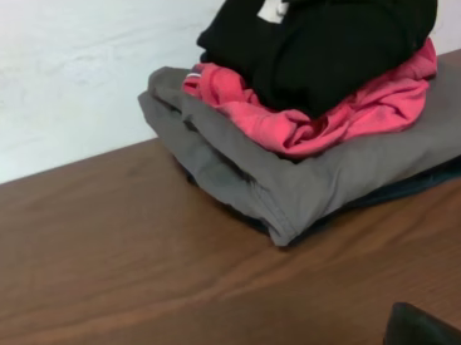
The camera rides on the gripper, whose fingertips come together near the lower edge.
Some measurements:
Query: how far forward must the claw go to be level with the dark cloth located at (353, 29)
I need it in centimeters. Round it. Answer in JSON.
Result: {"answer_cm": 28}
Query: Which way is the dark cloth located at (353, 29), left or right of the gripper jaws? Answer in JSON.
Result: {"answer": "right"}
